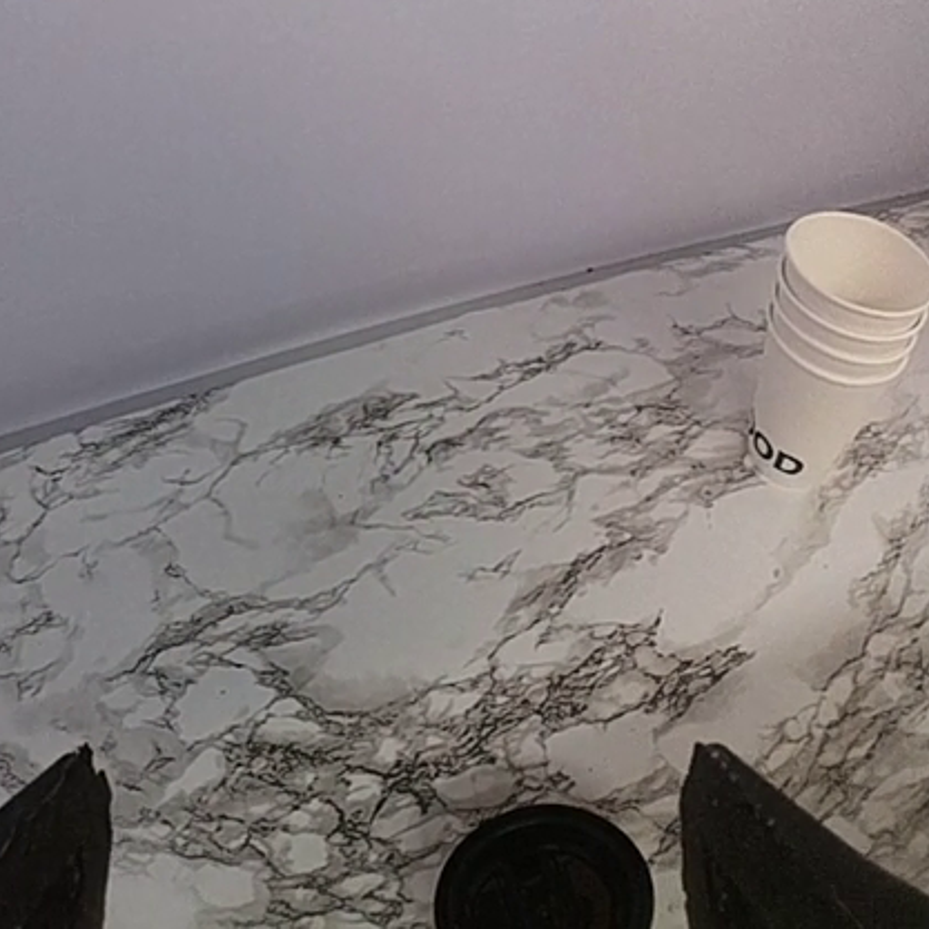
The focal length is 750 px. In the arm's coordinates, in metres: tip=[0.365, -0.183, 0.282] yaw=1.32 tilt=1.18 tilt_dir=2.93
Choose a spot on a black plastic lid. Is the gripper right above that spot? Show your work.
Black plastic lid: at (542, 867)
Spot straight below the gripper: (452, 922)
Offset right in the image ~ 0.040 m
Offset up in the image ~ 0.020 m
Image right, in the arm's axes = (cos(yaw), sin(yaw)) = (cos(1.32), sin(1.32)) = (0.248, 0.969)
Image up, in the arm's axes = (-sin(yaw), cos(yaw)) = (-0.969, 0.248)
Move = offset right * image right + offset up * image up = 0.040 * (0.248, 0.969) + 0.020 * (-0.969, 0.248) = (-0.009, 0.044) m
Goal = tip + move = (0.365, -0.183) + (-0.009, 0.044) = (0.356, -0.139) m
Length of the move = sqrt((-0.009)**2 + 0.044**2) = 0.045 m
Lined up (within 0.02 m)? 0.045 >= 0.02, so no
